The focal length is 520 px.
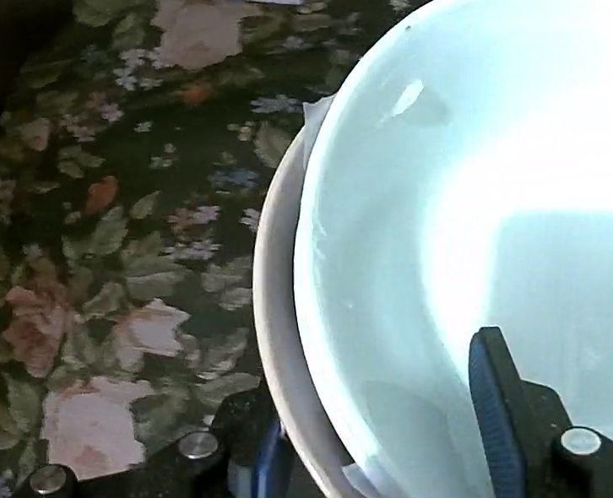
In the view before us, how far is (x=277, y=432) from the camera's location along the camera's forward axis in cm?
9.0

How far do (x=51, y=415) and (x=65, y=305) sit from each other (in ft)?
0.18

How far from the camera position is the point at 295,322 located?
0.10 meters

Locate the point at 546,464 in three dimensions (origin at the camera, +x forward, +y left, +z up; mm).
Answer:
(71, -36, -35)

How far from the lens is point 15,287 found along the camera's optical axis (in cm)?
22.2

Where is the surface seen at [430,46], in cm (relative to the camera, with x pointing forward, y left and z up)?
(11.3, -2.8, 4.8)

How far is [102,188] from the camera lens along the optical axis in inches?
10.67

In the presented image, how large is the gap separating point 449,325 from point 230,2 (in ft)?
0.72

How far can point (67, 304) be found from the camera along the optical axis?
23.1 cm

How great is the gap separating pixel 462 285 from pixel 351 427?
0.06 metres

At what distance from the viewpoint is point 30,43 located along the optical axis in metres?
0.26

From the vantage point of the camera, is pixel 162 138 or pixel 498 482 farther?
pixel 162 138

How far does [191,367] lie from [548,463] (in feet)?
0.56

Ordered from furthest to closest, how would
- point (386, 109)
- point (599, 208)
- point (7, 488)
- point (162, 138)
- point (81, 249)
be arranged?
point (162, 138) > point (81, 249) > point (7, 488) > point (599, 208) > point (386, 109)

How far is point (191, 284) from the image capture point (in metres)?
0.24

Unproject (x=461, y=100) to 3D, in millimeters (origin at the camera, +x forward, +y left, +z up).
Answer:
(125, -39, 38)

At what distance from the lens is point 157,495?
0.230ft

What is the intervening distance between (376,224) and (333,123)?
0.03 m

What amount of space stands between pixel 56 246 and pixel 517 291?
0.734ft

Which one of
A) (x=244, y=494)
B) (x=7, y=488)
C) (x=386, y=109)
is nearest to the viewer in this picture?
(x=244, y=494)

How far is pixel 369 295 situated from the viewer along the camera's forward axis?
0.363 ft

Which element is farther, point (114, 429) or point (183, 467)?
point (114, 429)

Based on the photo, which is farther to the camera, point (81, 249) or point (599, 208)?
point (81, 249)
